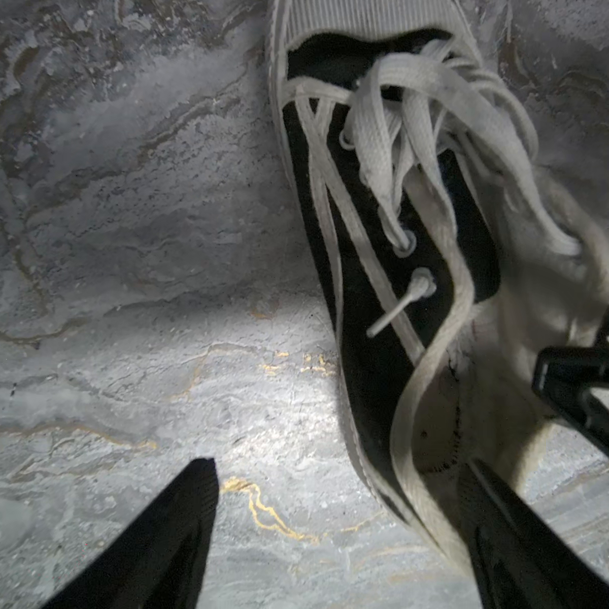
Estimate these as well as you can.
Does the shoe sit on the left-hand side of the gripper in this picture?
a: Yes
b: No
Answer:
b
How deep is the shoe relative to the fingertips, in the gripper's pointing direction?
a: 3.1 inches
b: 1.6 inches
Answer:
a
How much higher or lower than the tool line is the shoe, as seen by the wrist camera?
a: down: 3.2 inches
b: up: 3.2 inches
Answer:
b
